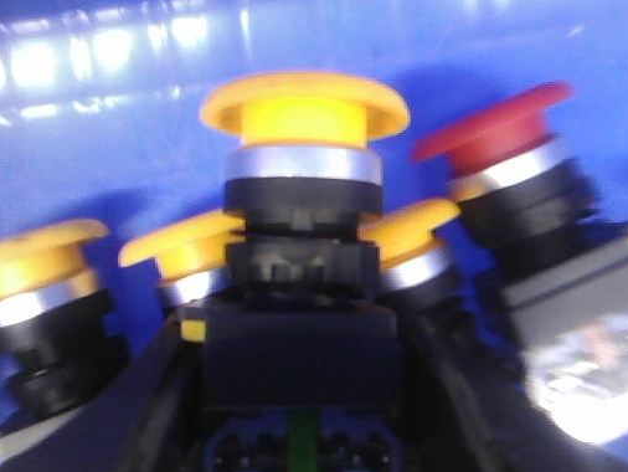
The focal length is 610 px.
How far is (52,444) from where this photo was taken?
0.074 m

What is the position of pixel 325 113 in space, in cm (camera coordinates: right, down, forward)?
(0.2, -2.2, 10.9)

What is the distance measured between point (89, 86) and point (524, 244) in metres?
0.118

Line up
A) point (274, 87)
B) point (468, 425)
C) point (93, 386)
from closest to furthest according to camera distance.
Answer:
1. point (468, 425)
2. point (274, 87)
3. point (93, 386)

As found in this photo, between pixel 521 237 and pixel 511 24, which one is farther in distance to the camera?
pixel 511 24

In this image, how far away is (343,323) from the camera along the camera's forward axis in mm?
102

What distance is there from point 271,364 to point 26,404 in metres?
0.069

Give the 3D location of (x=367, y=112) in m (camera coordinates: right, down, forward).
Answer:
(0.010, -0.024, 0.116)

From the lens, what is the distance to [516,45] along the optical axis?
0.541 feet

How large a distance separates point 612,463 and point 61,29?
0.161m

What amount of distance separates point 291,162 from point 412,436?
52 millimetres

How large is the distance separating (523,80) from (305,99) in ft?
0.272

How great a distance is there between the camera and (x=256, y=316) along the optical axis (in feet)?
0.337

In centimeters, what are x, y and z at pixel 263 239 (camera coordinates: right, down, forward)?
(-0.9, 0.1, 11.0)

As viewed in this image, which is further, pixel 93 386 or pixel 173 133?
pixel 173 133

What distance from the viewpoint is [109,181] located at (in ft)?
0.528

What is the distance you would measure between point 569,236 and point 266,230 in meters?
0.071

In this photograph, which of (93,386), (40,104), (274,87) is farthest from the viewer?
(40,104)

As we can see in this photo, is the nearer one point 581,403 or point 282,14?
point 581,403

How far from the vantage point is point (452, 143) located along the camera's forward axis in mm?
135

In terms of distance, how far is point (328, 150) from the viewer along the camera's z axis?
0.108 metres

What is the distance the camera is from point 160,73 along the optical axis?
0.537ft

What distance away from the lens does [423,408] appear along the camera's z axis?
103 mm
